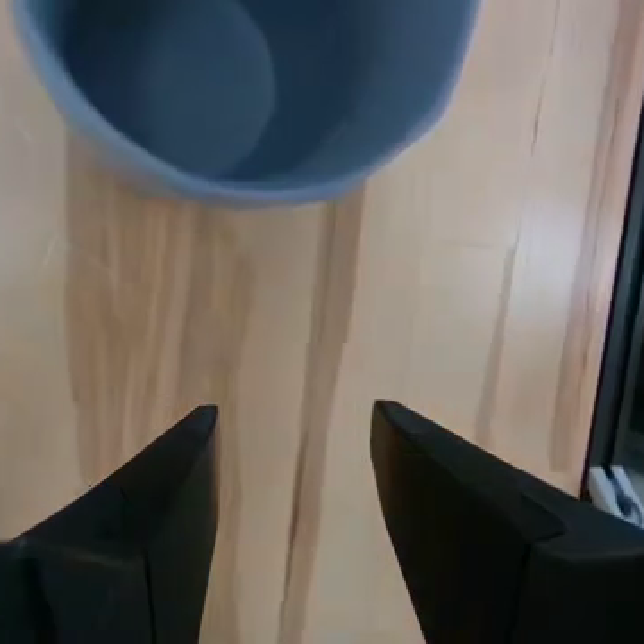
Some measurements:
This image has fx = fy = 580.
For the TCP to aim directly at the blue-grey mug seen at [247, 101], the required in-plane correction is 0.008 metres left and 0.061 metres up.
The axial distance from the jaws to the blue-grey mug seen at [247, 101] is 0.119 metres.
